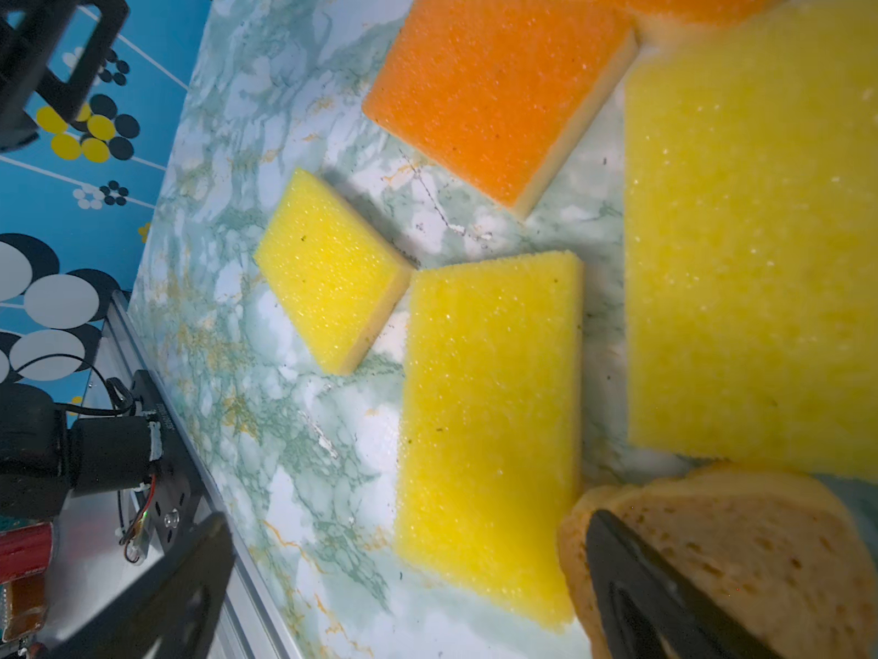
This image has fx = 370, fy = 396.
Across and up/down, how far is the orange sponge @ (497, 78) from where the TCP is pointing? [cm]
Right: 4.2cm; up: 10.4cm.
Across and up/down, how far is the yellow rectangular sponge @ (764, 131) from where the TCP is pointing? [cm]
Right: 10.0cm; up: 8.7cm.
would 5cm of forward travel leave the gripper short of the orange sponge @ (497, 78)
Yes.
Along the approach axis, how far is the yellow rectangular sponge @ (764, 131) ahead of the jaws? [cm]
~5.0cm.
